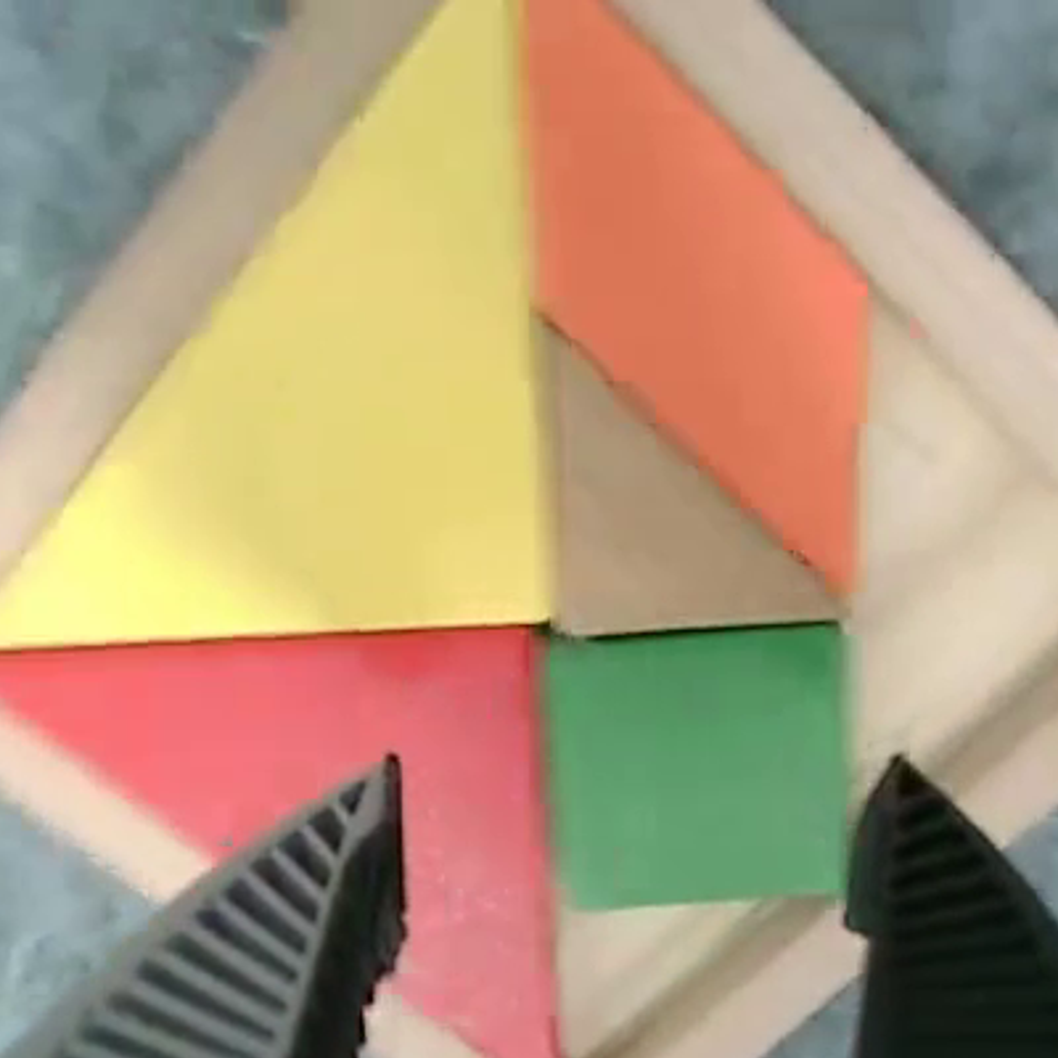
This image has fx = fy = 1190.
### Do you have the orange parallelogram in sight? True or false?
True

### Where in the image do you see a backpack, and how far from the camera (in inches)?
Not in view

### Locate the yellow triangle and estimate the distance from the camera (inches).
(x=347, y=427), 5.3 inches

